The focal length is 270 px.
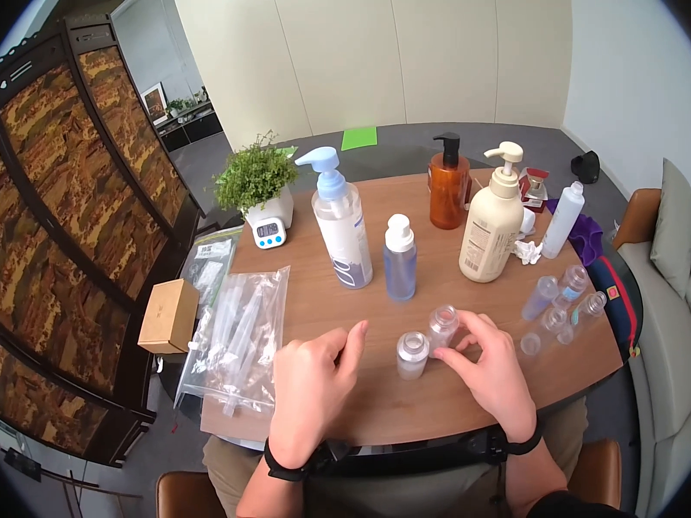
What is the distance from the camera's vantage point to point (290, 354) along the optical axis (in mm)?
243

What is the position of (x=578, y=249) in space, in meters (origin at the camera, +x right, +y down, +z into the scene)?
(0.505, -0.021, 0.408)

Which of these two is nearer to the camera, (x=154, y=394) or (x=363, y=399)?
(x=363, y=399)

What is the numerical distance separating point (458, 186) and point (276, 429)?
0.471 meters

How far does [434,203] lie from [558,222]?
0.813 ft

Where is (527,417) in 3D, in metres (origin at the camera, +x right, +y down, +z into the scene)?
(0.208, 0.182, 0.208)

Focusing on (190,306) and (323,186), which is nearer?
(323,186)

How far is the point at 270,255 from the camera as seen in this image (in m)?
0.543

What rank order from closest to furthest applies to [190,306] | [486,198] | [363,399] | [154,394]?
1. [486,198]
2. [363,399]
3. [190,306]
4. [154,394]

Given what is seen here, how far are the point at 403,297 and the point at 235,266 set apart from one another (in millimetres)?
359

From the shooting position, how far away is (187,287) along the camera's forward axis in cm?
50.7

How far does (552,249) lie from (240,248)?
0.659m

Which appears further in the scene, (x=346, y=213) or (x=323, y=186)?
(x=346, y=213)

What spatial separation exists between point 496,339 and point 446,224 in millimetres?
299

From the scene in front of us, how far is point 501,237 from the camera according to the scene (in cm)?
31.2

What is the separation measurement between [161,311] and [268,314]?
0.264 m

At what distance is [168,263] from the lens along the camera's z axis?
1.307 m

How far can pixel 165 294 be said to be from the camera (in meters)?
0.495

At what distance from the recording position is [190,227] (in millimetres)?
1557

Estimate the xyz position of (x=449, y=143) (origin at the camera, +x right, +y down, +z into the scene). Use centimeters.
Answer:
(17.4, -19.3, 38.9)

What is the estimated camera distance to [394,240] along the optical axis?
1.076ft

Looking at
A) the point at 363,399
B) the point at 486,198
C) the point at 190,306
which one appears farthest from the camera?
the point at 190,306

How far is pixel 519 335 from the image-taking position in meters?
0.342
